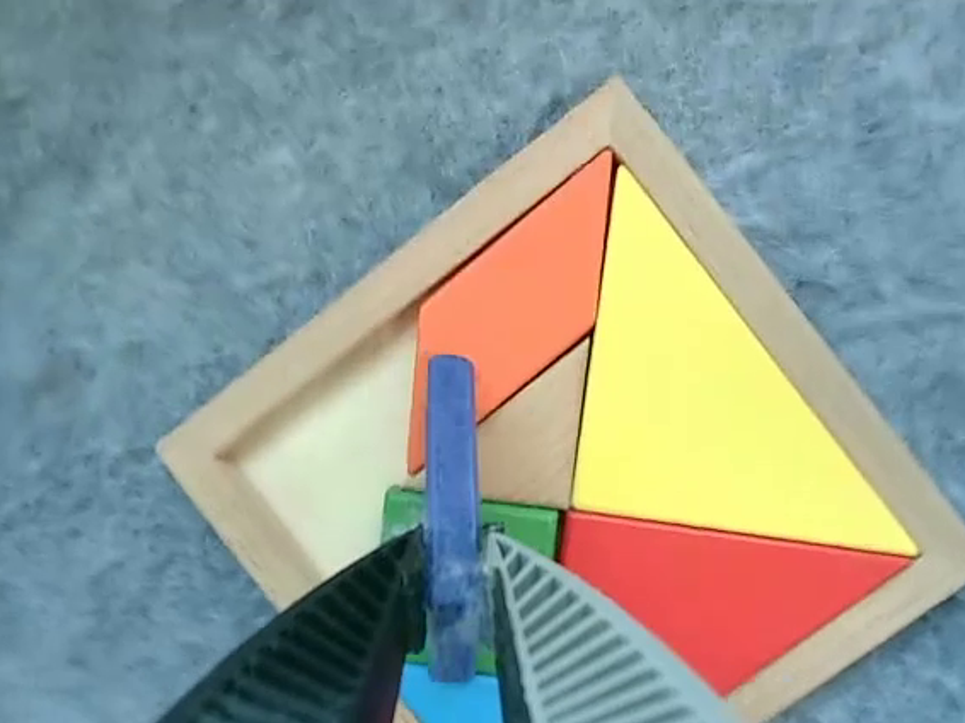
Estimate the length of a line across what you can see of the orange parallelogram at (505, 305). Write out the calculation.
Real span ≈ 2.7 cm
Endpoints: (467, 260), (553, 362)
Apparent span = √((553 − 467)² + (362 − 260)²) = 133 px
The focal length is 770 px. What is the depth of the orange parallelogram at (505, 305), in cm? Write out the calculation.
Distance = focal length × real span / apparent span = 770 × 2.7 / 133 = 15.6 cm
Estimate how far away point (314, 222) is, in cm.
16.5
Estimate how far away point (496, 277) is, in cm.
15.4
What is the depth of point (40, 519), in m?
0.175
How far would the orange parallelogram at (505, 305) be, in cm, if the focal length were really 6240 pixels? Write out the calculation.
Distance = focal length × real span / apparent span = 6240 × 2.7 / 133 = 126.7 cm
